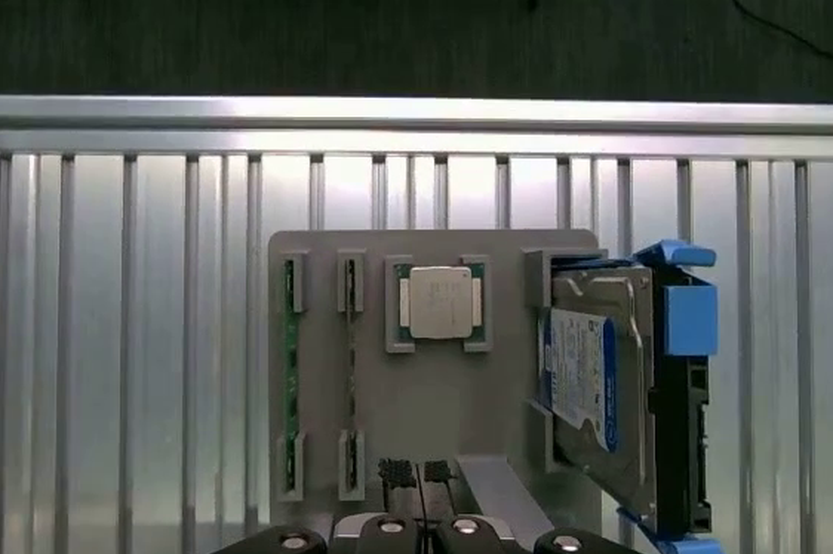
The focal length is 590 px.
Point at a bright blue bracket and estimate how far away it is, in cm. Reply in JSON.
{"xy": [689, 317], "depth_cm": 21.6}
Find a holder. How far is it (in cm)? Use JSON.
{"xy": [492, 400], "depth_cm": 36.4}
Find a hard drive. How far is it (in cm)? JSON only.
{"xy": [587, 372], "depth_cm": 27.9}
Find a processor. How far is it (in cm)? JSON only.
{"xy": [442, 302], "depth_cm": 35.2}
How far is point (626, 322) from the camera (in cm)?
24.0
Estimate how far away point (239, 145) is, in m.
0.371
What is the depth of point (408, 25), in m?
1.223
